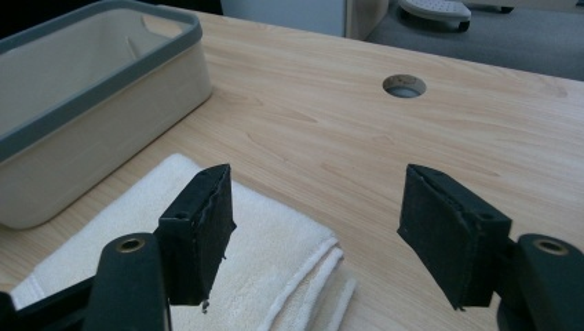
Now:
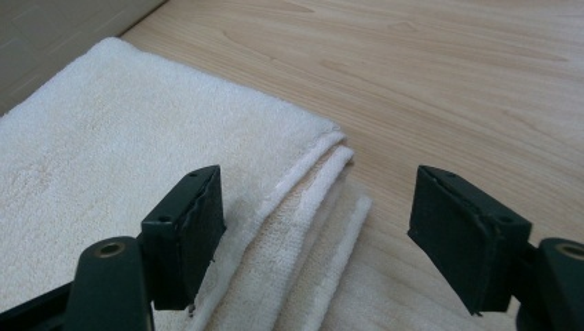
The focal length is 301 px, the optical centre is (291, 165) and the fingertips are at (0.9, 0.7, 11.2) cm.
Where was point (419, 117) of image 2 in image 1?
[393, 215]
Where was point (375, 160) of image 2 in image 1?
[360, 248]
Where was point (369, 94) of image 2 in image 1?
[357, 194]
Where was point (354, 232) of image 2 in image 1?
[344, 304]
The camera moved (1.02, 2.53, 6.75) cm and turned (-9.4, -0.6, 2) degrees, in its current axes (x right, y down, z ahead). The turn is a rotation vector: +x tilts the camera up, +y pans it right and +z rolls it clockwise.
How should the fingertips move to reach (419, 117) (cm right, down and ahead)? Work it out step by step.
Same point in image 1: (393, 215)
Lens distortion: small
Corrected for the turn = (393, 215) rotated by (9.4, 0.6, -2) degrees = (396, 162)
Shift in y = 162 - 117 = 45 px
Pixels from centre = 162 - 165 = -3 px
Depth = (focal length * move down - pixels from centre * move ahead) / shift = (301 * 2.53 - (-3) * 6.75) / 45 = (761.53 - (-20.25)) / 45 = 781.78 / 45 = 17.4 cm
Right of the camera = (x - centre x) * depth / focal length = (419 - 291) * 17.4 / 301 = 7.4 cm
Down from the camera = (y - centre y) * depth / focal length = (117 - 165) * 17.4 / 301 = -2.8 cm
Offset = (right, down, depth) - fingertips = (7.4, -2.8, 17.4) - (0.9, 0.7, 11.2) = (6.5, -3.5, 6.2) cm
Is that point where the fingertips would close? no
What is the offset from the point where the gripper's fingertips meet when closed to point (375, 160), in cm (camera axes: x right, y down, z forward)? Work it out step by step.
Same point in image 1: (360, 248)
Lens distortion: small
Corrected for the turn = (360, 248) rotated by (9.4, 0.6, -2) degrees = (363, 194)
Shift in y = 194 - 160 = 34 px
Pixels from centre = 194 - 165 = 29 px
Depth = (focal length * move down - pixels from centre * move ahead) / shift = (301 * 2.53 - 29 * 6.75) / 34 = (761.53 - 195.75) / 34 = 565.78 / 34 = 16.6 cm
Right of the camera = (x - centre x) * depth / focal length = (375 - 291) * 16.6 / 301 = 4.6 cm
Down from the camera = (y - centre y) * depth / focal length = (160 - 165) * 16.6 / 301 = -0.3 cm
Offset = (right, down, depth) - fingertips = (4.6, -0.3, 16.6) - (0.9, 0.7, 11.2) = (3.7, -1.0, 5.4) cm
Is that point where the fingertips would close? no
